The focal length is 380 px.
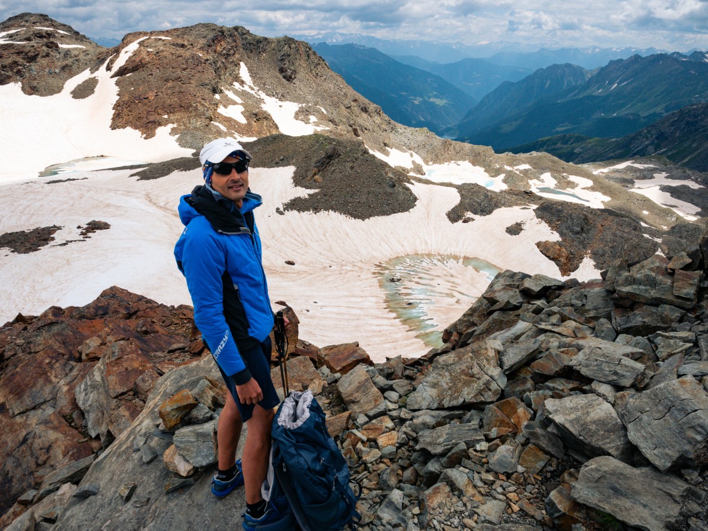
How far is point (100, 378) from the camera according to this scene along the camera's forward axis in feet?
28.0

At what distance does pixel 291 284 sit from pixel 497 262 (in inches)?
738

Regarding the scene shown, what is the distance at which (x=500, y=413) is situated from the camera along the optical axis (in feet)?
20.0

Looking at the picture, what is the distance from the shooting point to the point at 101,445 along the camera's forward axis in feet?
25.0

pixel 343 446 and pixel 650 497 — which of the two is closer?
pixel 650 497

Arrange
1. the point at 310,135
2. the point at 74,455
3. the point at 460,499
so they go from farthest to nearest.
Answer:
the point at 310,135 → the point at 74,455 → the point at 460,499

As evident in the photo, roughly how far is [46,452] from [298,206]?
1215 inches

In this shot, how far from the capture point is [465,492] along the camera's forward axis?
4805mm

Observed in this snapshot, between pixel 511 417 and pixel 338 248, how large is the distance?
2768 centimetres

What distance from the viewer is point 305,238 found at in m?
33.7

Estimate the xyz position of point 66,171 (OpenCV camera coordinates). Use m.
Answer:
(-39.25, -12.87, 52.09)

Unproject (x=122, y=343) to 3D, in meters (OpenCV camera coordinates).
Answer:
(-5.81, 1.96, 9.56)

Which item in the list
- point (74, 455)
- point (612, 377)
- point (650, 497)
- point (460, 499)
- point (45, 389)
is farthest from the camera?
point (45, 389)

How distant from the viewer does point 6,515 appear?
6516mm

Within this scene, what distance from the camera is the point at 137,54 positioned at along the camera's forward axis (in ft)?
247

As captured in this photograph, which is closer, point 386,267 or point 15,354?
point 15,354

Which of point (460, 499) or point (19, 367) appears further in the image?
point (19, 367)

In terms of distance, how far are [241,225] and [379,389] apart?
17.2 feet

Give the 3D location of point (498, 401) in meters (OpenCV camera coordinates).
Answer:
(2.51, 2.35, 6.59)

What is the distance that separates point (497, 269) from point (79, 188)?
3852cm

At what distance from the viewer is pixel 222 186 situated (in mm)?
4016

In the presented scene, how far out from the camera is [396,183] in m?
42.1

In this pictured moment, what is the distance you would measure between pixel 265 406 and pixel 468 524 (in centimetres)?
274
